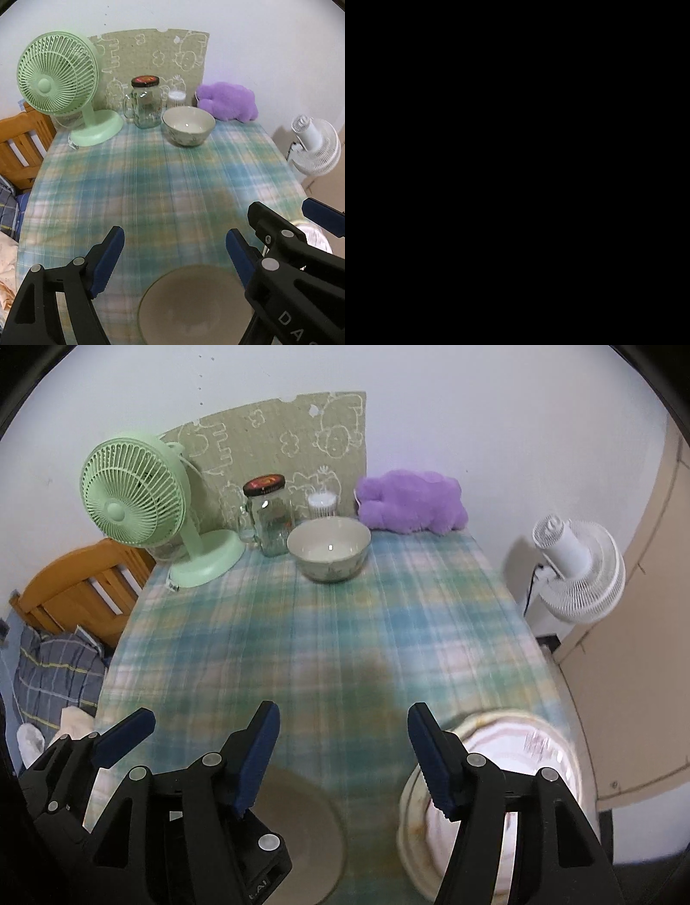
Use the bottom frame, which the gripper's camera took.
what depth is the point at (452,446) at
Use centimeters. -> 40.4 centimetres.
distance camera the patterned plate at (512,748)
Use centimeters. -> 21.2 centimetres.
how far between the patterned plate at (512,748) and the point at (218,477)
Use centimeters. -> 64.8 centimetres.
